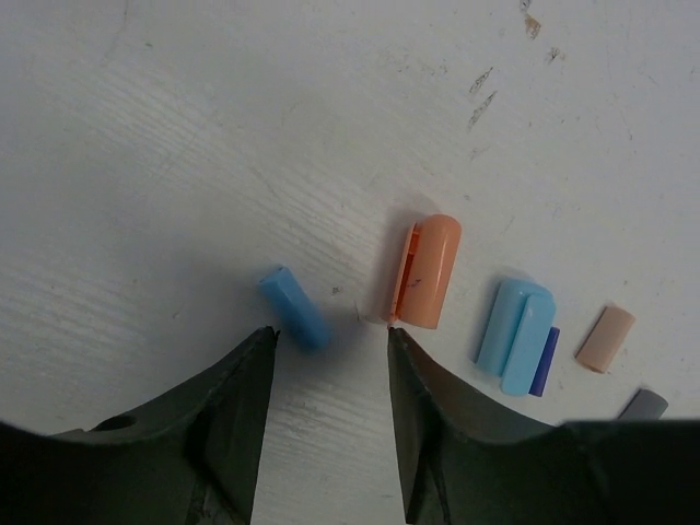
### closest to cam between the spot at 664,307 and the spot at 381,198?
The spot at 381,198

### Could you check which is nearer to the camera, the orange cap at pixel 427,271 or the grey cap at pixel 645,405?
The orange cap

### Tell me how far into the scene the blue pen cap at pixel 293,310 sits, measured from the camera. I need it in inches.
5.8 in

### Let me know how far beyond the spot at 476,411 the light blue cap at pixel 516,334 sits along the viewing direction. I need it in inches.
3.4 in

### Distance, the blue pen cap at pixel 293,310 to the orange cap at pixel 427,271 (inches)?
1.9 in

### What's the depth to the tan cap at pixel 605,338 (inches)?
7.6 in

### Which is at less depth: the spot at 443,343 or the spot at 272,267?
The spot at 272,267

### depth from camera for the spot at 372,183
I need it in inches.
6.2 in

